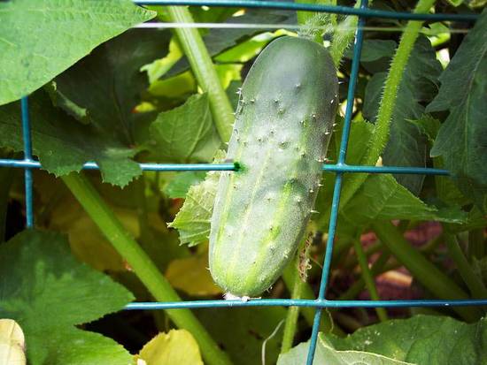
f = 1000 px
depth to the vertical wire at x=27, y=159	36.1 centimetres
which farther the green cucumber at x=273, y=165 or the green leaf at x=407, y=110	The green leaf
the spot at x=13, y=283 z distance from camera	38.8 centimetres
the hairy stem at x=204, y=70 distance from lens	43.0 centimetres
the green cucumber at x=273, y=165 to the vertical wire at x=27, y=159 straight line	9.0 centimetres
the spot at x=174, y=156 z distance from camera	44.6 centimetres
